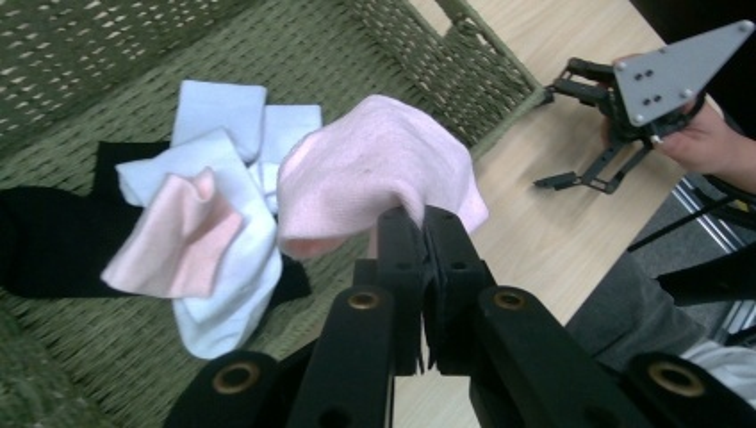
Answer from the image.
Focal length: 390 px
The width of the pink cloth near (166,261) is 2 inches.
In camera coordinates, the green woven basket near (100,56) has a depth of 11 inches.
